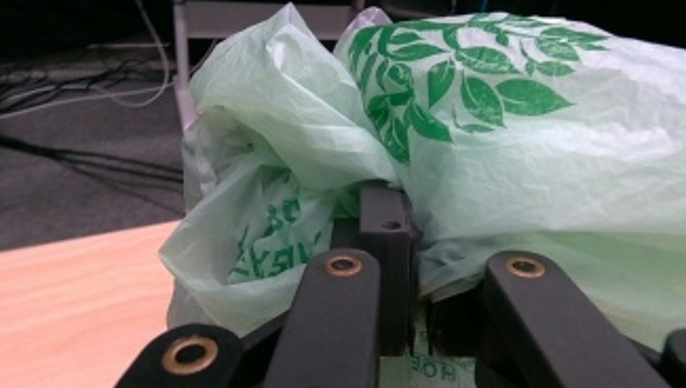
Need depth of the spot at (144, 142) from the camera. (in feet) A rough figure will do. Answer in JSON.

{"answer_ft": 5}

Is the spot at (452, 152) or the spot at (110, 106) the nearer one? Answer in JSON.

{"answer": "spot at (452, 152)"}

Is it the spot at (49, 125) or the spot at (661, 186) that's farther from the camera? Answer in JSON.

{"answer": "spot at (49, 125)"}

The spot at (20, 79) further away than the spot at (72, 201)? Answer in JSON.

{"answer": true}

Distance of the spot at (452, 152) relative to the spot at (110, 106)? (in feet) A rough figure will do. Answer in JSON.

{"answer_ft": 6}

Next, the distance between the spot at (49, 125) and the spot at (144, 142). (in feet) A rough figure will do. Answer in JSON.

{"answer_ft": 1}

